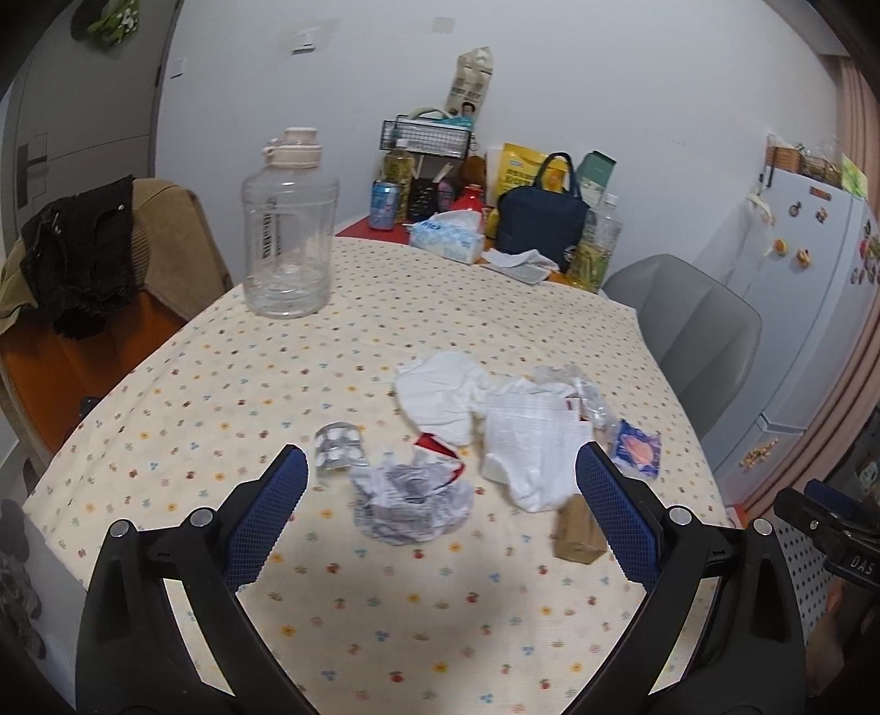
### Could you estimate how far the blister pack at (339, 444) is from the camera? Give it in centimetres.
22.7 centimetres

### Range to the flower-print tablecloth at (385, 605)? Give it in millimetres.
160 millimetres

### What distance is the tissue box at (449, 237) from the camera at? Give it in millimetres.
641 millimetres

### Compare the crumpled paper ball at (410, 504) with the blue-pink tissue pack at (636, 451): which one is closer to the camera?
the crumpled paper ball

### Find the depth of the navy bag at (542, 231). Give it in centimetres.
73.7 centimetres

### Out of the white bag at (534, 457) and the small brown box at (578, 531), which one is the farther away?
the white bag

